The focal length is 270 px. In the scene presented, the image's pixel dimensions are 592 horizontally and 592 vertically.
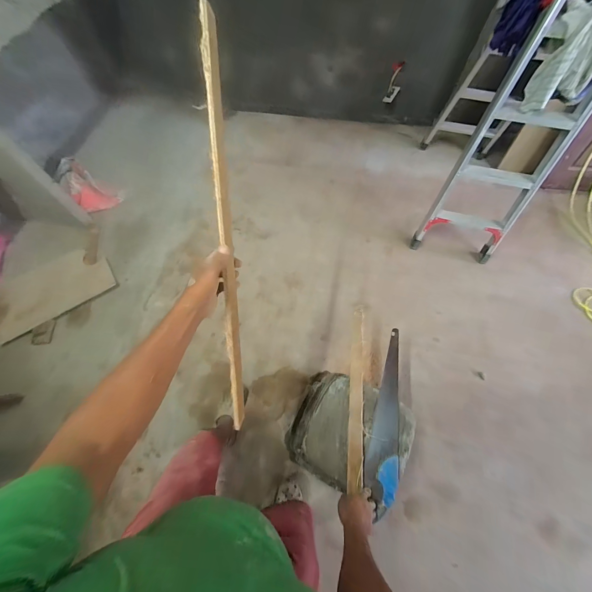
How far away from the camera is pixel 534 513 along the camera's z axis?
1065 mm

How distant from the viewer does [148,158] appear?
1.93 metres

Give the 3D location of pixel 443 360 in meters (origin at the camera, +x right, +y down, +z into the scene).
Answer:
(0.779, 0.338, 1.428)

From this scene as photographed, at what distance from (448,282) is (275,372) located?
51.83 inches

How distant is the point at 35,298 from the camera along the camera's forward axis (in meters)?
1.62

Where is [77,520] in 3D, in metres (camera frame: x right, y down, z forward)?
(-0.211, 0.217, 0.261)

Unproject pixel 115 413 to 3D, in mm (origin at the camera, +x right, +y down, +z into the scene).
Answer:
(-234, 152, 349)

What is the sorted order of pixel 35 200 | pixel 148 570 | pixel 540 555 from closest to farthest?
pixel 148 570, pixel 540 555, pixel 35 200

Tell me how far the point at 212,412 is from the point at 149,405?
108.7 centimetres

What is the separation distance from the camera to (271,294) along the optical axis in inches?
61.80

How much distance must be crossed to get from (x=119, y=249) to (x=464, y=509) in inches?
91.50

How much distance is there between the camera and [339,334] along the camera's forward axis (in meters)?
1.51

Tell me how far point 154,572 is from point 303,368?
127.0 cm

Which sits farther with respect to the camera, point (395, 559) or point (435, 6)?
point (435, 6)

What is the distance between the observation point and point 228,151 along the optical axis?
2.28 metres

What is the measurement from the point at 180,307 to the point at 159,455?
3.939 feet

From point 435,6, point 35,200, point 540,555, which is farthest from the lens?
point 435,6

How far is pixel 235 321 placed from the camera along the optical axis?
1.814 ft

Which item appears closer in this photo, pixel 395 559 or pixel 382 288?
pixel 395 559

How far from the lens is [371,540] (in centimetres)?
106.0

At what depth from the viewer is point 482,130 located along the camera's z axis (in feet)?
3.99

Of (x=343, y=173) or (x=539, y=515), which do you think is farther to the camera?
(x=343, y=173)

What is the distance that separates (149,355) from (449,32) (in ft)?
8.77
